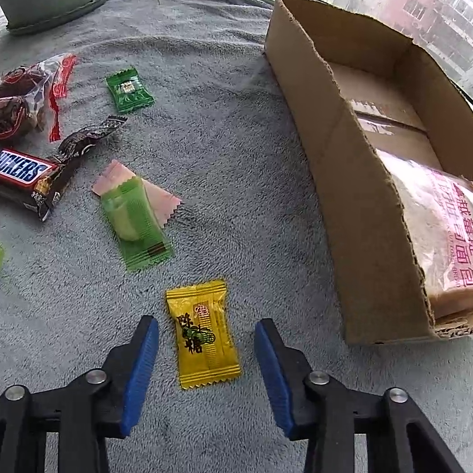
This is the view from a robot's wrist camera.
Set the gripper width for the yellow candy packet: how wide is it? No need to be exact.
2 cm.
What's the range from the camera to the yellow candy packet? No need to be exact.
12 cm.
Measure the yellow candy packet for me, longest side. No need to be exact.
5 cm.
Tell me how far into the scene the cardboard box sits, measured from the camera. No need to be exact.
19 cm.
